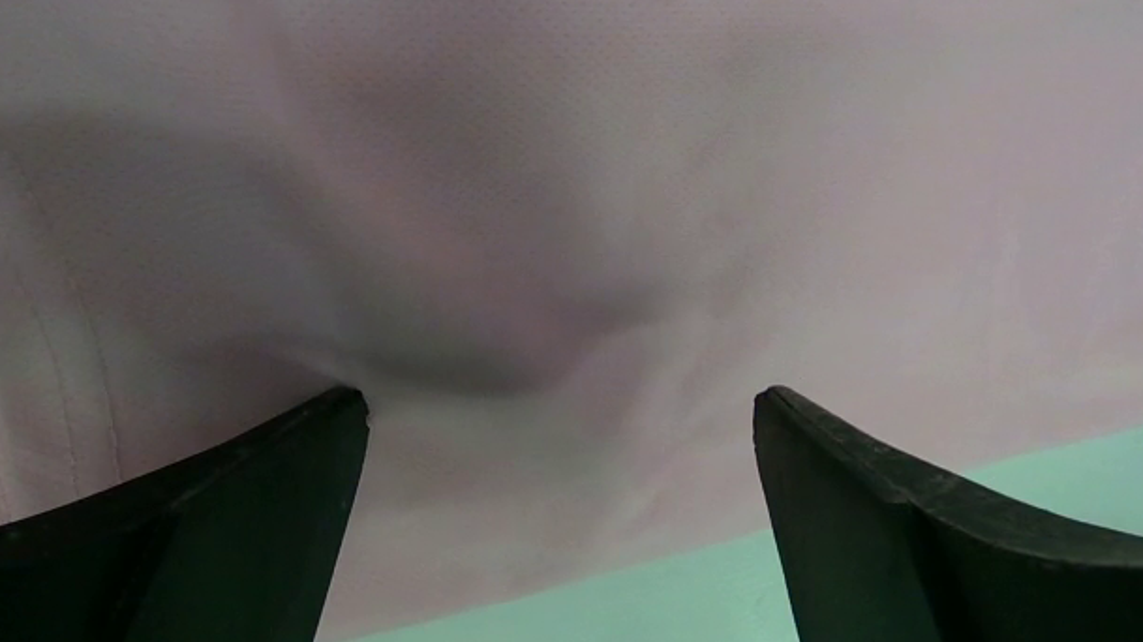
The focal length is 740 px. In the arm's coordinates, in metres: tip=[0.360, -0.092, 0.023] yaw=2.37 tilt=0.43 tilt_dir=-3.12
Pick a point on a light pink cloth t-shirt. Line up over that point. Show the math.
Light pink cloth t-shirt: pixel (594, 136)
Spot straight below the gripper: (538, 366)
Gap right in the image: about 0.013 m
Gap up in the image: about 0.050 m
Image right, in the arm's axes = (cos(yaw), sin(yaw)) = (cos(2.37), sin(2.37)) = (-0.717, 0.697)
Image up, in the arm's axes = (-sin(yaw), cos(yaw)) = (-0.697, -0.717)
Move = gap right * image right + gap up * image up = 0.013 * (-0.717, 0.697) + 0.050 * (-0.697, -0.717) = (-0.044, -0.027) m
New position = tip + move = (0.360, -0.092) + (-0.044, -0.027) = (0.316, -0.119) m
Length of the move = sqrt((-0.044)^2 + (-0.027)^2) = 0.052 m
Lined up before the move (within 0.02 m)? 0.052 >= 0.02, so no
